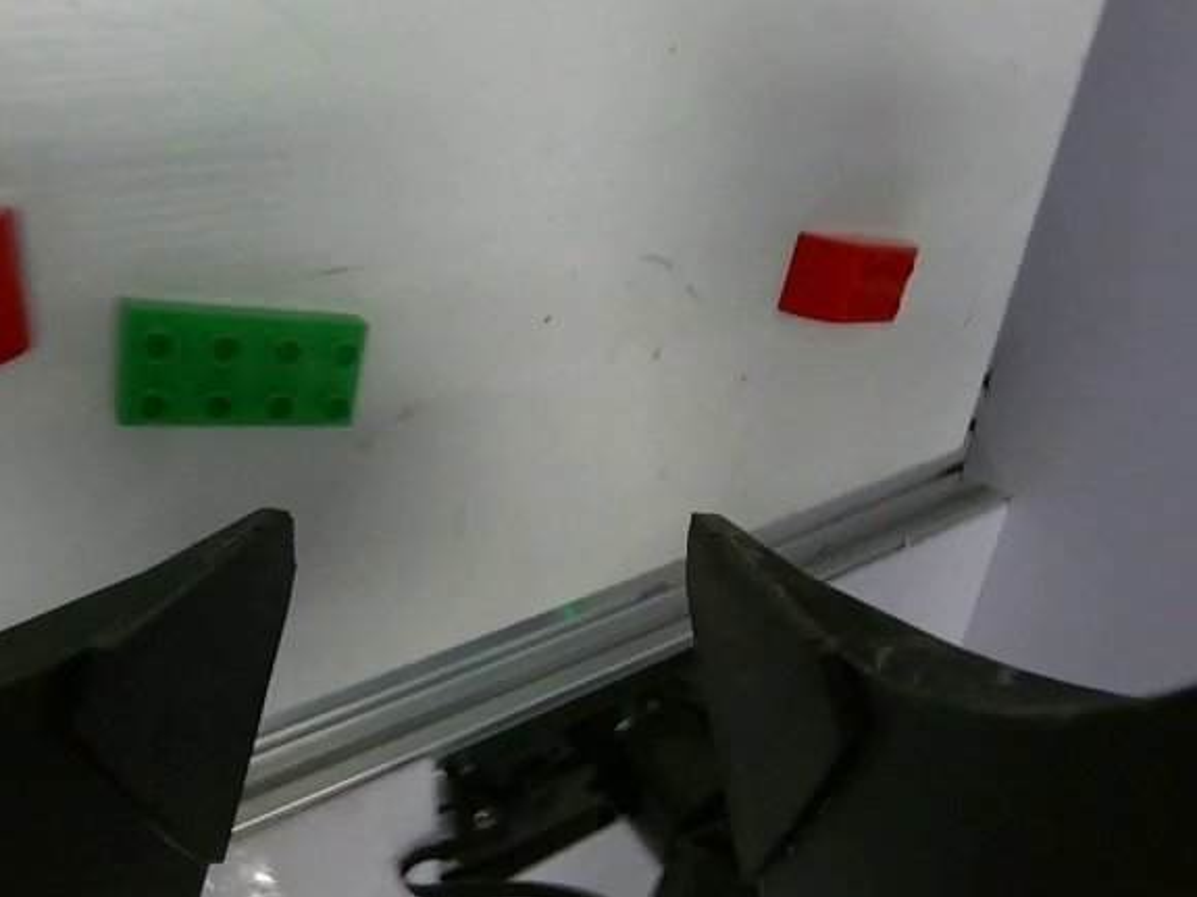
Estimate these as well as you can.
Left/right direction to push the green lego at (200, 367) to the red lego at (848, 279): right.
the depth move for the green lego at (200, 367) to reach the red lego at (848, 279), relative to the camera, is farther
